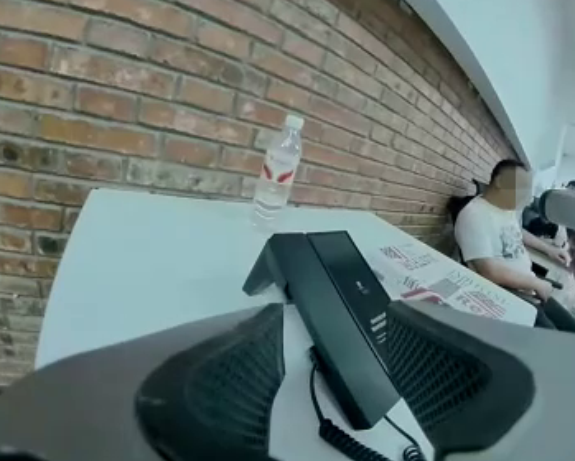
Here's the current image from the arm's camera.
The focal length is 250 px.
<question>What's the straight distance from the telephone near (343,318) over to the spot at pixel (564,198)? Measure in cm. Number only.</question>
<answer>20.7</answer>
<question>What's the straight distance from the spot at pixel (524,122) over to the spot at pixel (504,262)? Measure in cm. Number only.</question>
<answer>114.4</answer>
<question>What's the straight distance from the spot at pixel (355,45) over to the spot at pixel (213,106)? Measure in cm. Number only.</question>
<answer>41.1</answer>
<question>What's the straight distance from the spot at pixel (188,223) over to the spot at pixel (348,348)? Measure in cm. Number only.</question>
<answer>35.0</answer>
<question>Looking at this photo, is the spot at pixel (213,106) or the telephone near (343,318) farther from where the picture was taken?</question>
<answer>spot at pixel (213,106)</answer>
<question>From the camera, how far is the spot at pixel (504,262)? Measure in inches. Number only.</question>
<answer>35.0</answer>
